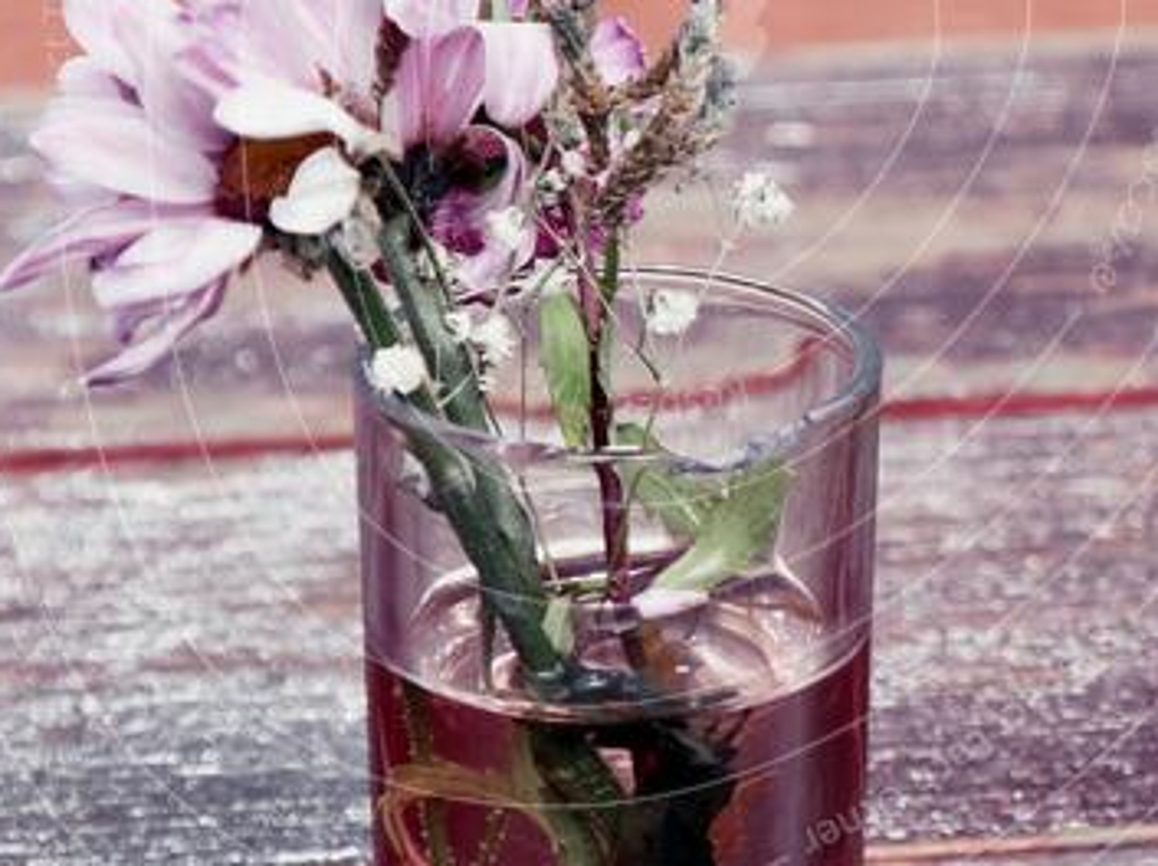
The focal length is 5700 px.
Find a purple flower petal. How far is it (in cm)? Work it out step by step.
Location: (119, 152)
Endpoints: (41, 123), (211, 185)
Apparent span = √((211 − 41)² + (185 − 123)²) = 181 px
Real span ≈ 2.2 cm
Depth = focal length × real span / apparent span = 5700 × 2.2 / 181 = 69.3 cm
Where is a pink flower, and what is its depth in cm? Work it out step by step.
Location: (283, 106)
Endpoints: (1, 277), (487, 1)
Apparent span = √((487 − 1)² + (277 − 1)²) = 559 px
Real span ≈ 6.7 cm
Depth = focal length × real span / apparent span = 5700 × 6.7 / 559 = 68.3 cm
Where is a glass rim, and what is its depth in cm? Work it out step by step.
Location: (677, 457)
Endpoints: (382, 418), (880, 352)
Apparent span = √((880 − 382)² + (418 − 352)²) = 502 px
Real span ≈ 6.4 cm
Depth = focal length × real span / apparent span = 5700 × 6.4 / 502 = 72.7 cm
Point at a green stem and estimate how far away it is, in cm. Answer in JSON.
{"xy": [552, 749], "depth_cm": 70.3}
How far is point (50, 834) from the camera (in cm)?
85.2
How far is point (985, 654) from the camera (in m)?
0.910
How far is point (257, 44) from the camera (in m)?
0.684
